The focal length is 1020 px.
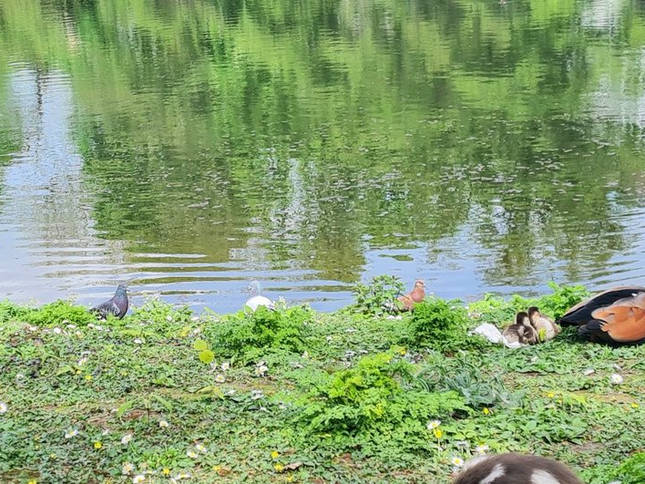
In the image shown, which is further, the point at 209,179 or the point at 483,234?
the point at 209,179

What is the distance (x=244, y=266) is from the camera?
13.6m

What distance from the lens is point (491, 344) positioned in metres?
8.63

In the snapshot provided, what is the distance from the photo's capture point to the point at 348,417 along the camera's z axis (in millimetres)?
6218

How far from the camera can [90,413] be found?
266 inches

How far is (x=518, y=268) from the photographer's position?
13282mm

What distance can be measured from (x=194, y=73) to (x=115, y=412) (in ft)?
67.4

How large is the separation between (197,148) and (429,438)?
1410cm

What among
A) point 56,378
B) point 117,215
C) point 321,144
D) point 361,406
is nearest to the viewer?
point 361,406

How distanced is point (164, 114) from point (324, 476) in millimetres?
17411

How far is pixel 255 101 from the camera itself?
2304cm

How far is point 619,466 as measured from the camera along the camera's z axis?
18.4 feet

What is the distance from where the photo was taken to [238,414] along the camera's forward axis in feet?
22.1

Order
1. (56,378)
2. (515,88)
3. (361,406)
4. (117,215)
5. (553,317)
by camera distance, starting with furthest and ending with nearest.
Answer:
(515,88) → (117,215) → (553,317) → (56,378) → (361,406)

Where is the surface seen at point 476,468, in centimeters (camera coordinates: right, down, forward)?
(72, 106, 472)

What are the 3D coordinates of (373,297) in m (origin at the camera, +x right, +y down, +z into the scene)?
(0.55, 0.60, 10.88)

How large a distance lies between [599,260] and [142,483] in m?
9.10

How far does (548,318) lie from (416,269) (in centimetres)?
440

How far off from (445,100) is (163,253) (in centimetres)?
999

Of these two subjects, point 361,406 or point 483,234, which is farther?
point 483,234

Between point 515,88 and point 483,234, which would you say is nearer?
point 483,234

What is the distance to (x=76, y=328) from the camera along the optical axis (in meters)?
9.38

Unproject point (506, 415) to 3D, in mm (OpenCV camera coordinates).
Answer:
(1195, 1122, 6564)
